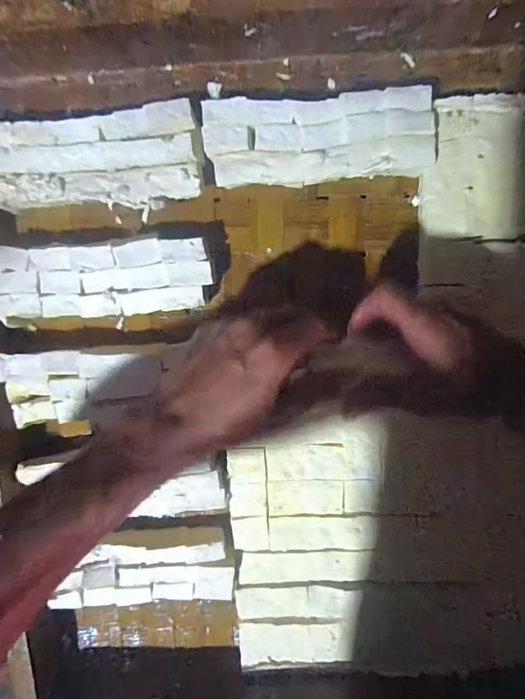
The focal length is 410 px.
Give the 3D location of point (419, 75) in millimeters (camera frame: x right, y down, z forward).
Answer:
(129, -217, 350)

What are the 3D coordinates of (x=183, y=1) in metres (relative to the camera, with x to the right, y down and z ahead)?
(-0.052, -0.233, 0.310)

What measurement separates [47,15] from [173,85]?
0.296 ft

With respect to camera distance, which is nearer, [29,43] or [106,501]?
[106,501]

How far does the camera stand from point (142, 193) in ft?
1.113

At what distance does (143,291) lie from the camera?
34.2 cm

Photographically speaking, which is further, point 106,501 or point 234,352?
point 234,352

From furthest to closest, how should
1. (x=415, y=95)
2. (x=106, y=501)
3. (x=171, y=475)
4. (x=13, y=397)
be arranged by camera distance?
(x=13, y=397), (x=415, y=95), (x=171, y=475), (x=106, y=501)

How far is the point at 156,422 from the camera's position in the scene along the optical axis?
0.248m

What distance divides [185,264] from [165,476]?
0.557ft

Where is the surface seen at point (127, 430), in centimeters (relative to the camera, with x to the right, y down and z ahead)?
(-8.1, 5.1, 24.6)

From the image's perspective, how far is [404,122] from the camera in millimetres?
318

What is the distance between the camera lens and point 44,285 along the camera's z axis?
34.4 centimetres

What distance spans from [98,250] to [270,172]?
5.80 inches

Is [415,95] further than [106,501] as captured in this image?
Yes

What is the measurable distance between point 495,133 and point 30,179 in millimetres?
361

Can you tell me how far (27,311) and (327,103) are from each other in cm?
28.6

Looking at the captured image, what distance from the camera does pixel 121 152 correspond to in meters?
0.337

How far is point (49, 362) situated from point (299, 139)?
0.264 metres

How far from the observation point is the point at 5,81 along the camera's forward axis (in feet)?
1.234

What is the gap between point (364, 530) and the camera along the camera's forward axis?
354mm

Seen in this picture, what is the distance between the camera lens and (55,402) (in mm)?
351

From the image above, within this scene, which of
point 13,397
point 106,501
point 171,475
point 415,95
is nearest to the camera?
point 106,501
